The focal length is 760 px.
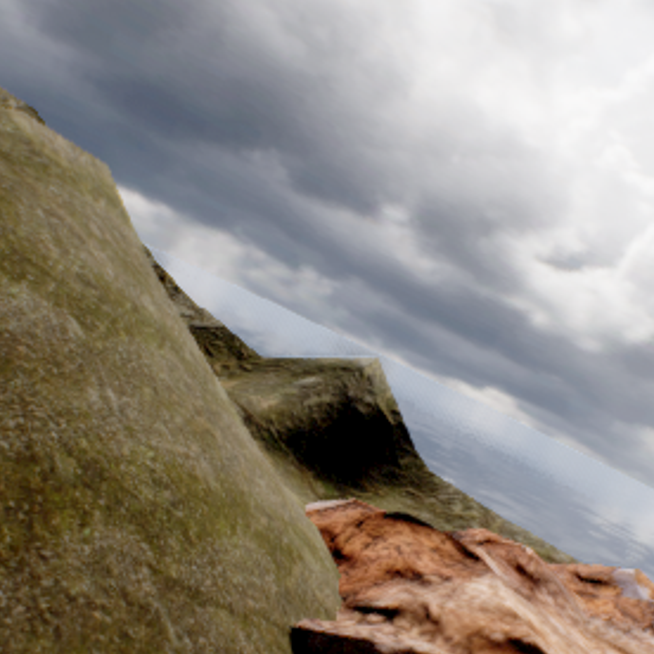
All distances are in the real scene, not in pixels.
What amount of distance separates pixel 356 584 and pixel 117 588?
6.83m

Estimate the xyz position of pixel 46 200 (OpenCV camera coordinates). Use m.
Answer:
(-4.56, -1.94, 12.92)

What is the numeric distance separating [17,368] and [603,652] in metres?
14.4

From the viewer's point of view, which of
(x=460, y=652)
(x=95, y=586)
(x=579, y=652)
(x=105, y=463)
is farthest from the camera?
(x=579, y=652)

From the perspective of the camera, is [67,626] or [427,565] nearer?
[67,626]

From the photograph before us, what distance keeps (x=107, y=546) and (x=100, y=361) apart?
3.03 meters

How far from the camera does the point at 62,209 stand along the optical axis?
13.1 metres

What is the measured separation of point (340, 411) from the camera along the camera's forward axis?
3172 cm

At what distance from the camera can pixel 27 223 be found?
39.5 feet

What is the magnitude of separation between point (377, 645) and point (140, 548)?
13.3ft

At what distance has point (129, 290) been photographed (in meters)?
13.5

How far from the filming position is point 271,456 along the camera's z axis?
1090 inches

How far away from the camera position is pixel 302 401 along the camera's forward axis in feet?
102

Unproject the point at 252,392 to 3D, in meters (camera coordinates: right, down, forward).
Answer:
(-3.13, 2.99, 32.05)

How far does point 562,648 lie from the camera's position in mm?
14340

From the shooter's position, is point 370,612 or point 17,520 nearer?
point 17,520

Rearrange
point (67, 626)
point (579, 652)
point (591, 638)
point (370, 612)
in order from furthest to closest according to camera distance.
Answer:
point (591, 638) → point (579, 652) → point (370, 612) → point (67, 626)

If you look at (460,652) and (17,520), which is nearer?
(17,520)

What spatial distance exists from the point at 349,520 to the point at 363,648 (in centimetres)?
634

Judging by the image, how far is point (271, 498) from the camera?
14131 mm

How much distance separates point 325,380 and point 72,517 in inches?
931

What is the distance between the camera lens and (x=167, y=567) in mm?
9798

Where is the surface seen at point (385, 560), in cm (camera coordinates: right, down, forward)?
(124, 504, 1555)
